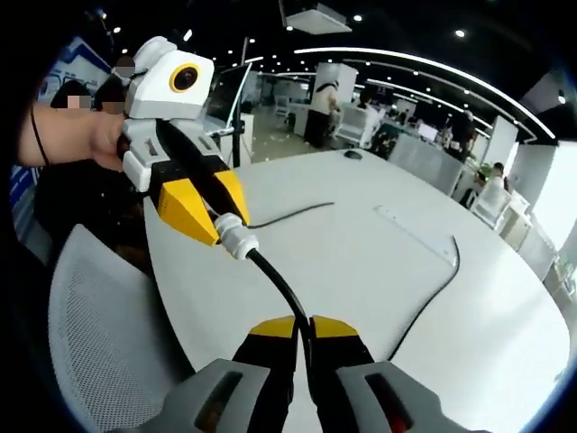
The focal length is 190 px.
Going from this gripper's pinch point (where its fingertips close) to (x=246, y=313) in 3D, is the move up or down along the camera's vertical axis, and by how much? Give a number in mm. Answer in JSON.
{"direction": "down", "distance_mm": 74}

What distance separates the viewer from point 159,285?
260mm

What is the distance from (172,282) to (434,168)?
1.230 m

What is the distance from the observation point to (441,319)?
10.40 inches

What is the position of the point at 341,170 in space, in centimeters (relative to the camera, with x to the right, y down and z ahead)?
(18.4, -22.6, 76.1)

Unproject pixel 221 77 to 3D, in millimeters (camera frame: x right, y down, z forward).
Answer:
(-324, -627, 586)

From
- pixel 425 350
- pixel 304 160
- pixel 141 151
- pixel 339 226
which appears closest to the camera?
pixel 141 151

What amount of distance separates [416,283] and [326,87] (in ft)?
11.049

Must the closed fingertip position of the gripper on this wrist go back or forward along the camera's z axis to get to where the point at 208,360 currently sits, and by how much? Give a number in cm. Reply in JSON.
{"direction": "forward", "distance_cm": 6.4}

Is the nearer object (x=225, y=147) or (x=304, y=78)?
(x=225, y=147)

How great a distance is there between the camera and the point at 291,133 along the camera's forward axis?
4056 millimetres

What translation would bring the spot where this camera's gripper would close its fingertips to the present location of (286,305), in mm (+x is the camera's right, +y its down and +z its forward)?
(-21, 66, 157)

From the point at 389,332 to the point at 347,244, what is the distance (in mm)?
213

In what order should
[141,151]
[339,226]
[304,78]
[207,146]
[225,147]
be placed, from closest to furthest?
[141,151] < [207,146] < [339,226] < [225,147] < [304,78]

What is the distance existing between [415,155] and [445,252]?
28.66 inches

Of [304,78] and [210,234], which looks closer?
[210,234]

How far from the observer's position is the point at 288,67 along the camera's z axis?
435.1 cm

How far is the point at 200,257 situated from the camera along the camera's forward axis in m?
0.328

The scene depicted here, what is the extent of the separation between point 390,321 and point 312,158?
0.732 m

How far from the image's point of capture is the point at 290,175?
0.651 metres

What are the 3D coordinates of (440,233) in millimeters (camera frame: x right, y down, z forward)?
(473, 30, 502)

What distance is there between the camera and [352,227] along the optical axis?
462mm

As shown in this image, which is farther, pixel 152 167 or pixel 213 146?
pixel 213 146

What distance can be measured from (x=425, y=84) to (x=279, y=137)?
4.187 metres

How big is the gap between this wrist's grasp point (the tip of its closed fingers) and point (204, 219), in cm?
9.1

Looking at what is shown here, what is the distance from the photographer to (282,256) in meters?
0.362

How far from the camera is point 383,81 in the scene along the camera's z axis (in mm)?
3832
